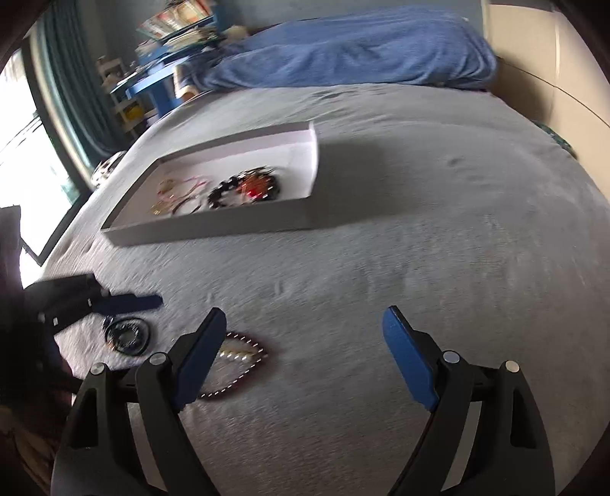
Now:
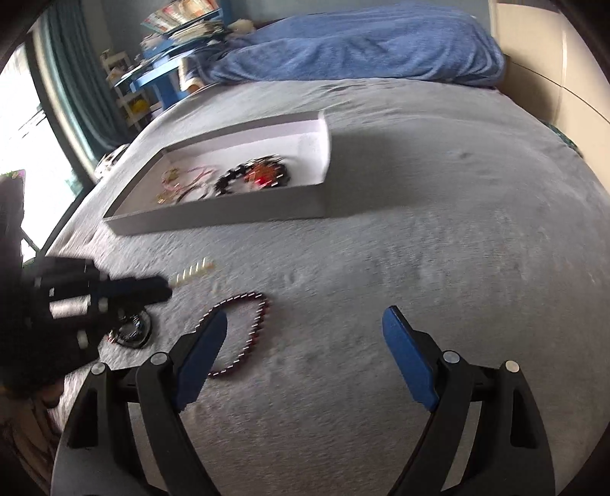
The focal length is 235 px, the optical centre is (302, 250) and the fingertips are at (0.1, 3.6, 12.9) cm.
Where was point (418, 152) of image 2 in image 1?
[409, 159]
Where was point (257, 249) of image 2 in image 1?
[249, 260]
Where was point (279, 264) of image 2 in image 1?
[270, 274]
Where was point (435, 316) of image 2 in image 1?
[419, 323]
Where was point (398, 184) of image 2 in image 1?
[388, 193]
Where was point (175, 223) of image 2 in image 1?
[171, 235]
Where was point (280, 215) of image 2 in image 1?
[271, 227]
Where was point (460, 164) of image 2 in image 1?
[450, 171]
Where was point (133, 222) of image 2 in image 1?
[130, 233]
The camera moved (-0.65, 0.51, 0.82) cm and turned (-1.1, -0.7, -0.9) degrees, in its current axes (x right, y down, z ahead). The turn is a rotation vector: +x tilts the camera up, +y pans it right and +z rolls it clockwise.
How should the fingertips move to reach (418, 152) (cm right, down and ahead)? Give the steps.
Same point in image 1: (409, 159)
Lens distortion: too large to triangulate
Depth ~ 25.8 cm
Right of the camera ~ 15.0 cm
Down from the camera ~ -12.7 cm
From the fingertips = (right, down, depth) - fingertips = (15.0, -12.7, 25.8) - (0.1, 3.6, 12.9) = (14.9, -16.3, 12.9) cm
If I closed now, would that point be between the fingertips? no
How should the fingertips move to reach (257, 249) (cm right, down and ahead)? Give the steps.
Same point in image 1: (249, 260)
Lens distortion: small
Corrected for the turn = (249, 260) rotated by (1.1, 0.7, 0.9) degrees = (252, 255)
Disparity in y = 255 - 249 = 6 px, too small to triangulate
Depth ~ 19.6 cm
Right of the camera = (x - centre x) * depth / focal length = (257 - 302) * 19.6 / 235 = -3.8 cm
Down from the camera = (y - centre y) * depth / focal length = (249 - 250) * 19.6 / 235 = -0.1 cm
From the fingertips = (right, down, depth) - fingertips = (-3.8, -0.1, 19.6) - (0.1, 3.6, 12.9) = (-3.9, -3.7, 6.7) cm
If I closed now, would that point be between the fingertips? no
